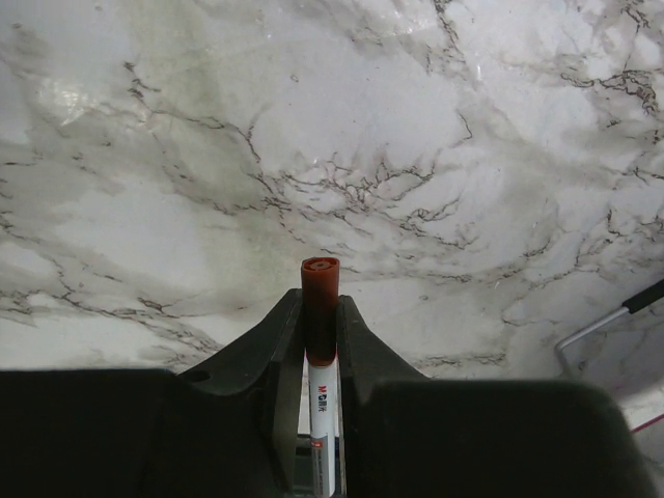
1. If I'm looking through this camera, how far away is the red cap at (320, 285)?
0.130m.
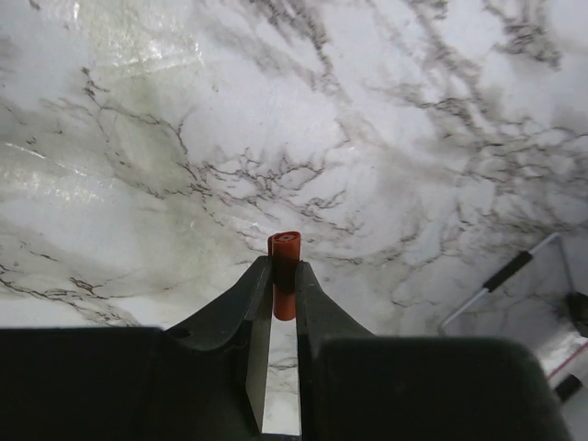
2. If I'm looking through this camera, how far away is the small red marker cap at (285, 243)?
0.137m.
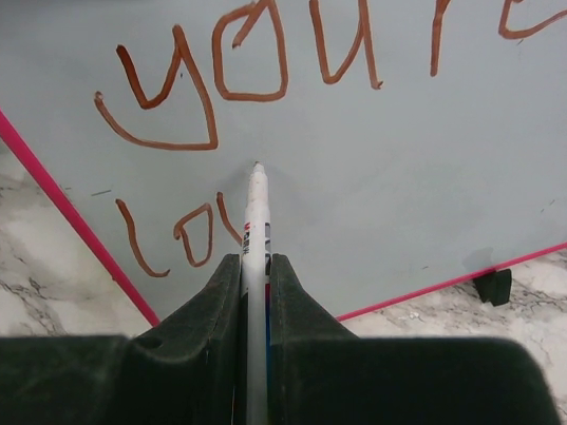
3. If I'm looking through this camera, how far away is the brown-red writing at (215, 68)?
0.156m.
